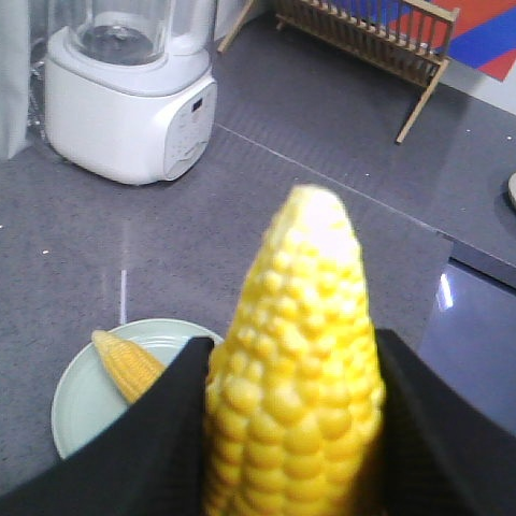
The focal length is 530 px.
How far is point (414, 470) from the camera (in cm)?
8.2
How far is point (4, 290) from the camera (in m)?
0.616
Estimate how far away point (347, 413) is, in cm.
9.5
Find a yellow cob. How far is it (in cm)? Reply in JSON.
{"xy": [296, 391], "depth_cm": 9.2}
